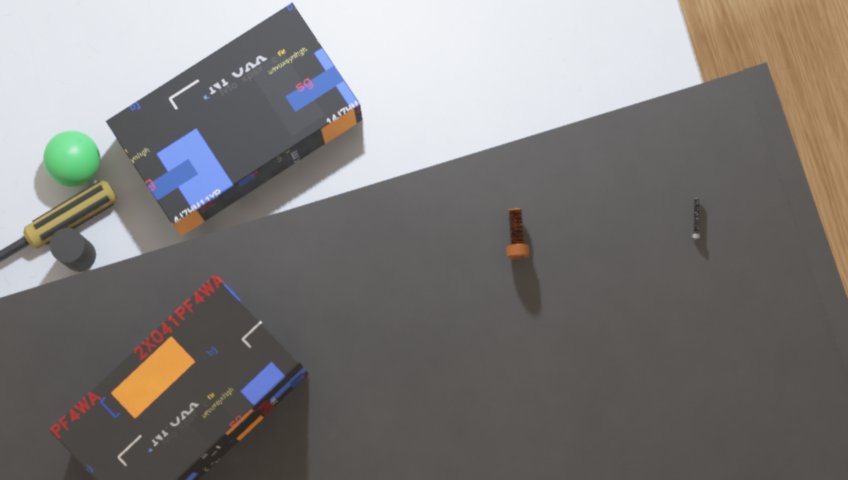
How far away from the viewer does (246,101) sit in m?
1.487

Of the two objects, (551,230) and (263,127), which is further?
(263,127)

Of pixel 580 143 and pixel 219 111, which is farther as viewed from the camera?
pixel 219 111

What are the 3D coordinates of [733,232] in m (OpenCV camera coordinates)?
(0.174, -0.004, 1.131)

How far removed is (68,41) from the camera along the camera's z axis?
1.555 metres

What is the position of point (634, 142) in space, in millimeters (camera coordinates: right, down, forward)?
(119, -55, 1138)

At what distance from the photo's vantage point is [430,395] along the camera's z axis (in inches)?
44.02

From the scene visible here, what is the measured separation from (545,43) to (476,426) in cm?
51.1

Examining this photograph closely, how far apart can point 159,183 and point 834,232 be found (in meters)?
1.147

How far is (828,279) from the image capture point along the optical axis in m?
1.126

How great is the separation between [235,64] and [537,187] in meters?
0.423

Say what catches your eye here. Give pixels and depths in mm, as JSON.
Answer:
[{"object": "box", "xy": [236, 119], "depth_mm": 1485}, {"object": "screwdriver", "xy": [64, 217], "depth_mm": 1515}]

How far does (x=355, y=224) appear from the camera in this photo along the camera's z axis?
1132 millimetres

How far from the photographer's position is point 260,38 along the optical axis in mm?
1494

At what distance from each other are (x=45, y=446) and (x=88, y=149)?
1.424 feet

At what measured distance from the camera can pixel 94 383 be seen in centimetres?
112.0

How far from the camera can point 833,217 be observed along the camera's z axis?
7.875ft
